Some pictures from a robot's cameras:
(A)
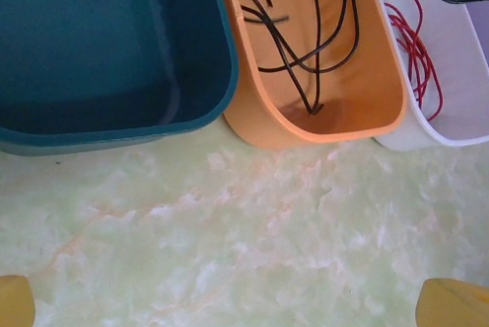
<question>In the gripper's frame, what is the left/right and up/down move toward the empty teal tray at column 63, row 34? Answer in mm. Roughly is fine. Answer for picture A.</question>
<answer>108 to the left, then 16 up</answer>
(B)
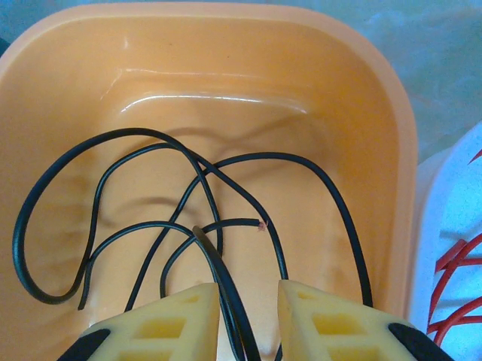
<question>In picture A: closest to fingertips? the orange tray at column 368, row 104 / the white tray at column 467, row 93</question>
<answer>orange tray</answer>
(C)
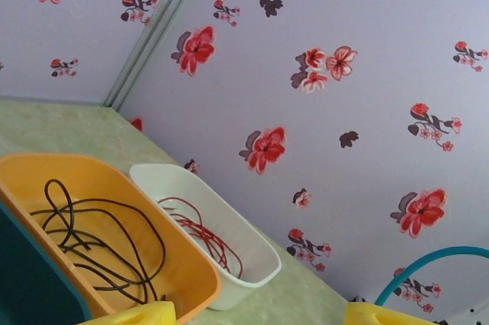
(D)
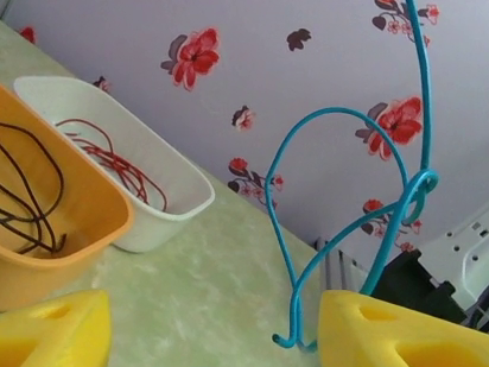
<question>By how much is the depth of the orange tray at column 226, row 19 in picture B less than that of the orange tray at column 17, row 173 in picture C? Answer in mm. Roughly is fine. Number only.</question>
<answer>272</answer>
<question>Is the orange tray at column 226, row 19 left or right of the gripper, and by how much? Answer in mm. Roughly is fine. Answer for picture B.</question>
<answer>7 to the left</answer>
